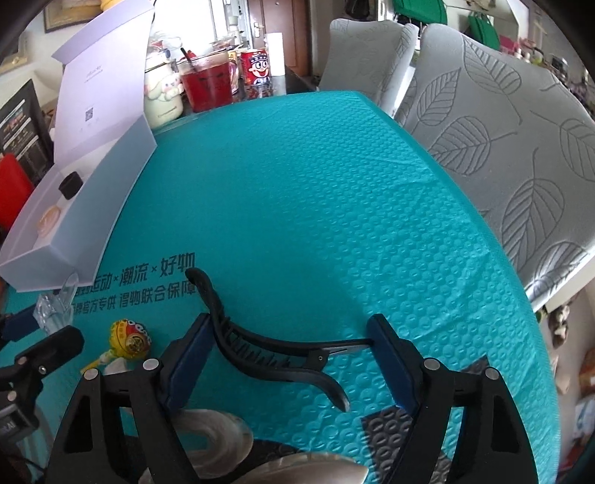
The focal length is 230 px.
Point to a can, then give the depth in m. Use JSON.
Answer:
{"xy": [257, 70], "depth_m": 0.410}

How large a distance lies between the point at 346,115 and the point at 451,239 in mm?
190

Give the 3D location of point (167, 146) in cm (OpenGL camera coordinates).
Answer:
(-17.0, 12.8, -25.3)

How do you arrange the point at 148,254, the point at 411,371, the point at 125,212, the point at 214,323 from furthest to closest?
1. the point at 125,212
2. the point at 148,254
3. the point at 214,323
4. the point at 411,371

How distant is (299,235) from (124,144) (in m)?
0.221

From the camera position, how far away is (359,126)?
0.228 meters

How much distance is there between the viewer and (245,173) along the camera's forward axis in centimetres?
19.6

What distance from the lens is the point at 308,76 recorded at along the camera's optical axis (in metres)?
3.001

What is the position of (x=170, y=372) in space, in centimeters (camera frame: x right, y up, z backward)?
(-4.4, -4.5, -6.2)

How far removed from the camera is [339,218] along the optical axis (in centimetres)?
15.9

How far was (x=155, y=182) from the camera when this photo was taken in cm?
20.7

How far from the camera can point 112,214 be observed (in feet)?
0.560

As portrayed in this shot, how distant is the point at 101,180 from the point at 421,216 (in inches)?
10.89

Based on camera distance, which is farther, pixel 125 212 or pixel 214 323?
pixel 125 212

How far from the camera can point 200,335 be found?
8.9 cm

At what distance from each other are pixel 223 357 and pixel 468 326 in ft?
0.468

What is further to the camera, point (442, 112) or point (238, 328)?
point (442, 112)

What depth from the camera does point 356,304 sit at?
0.123 meters
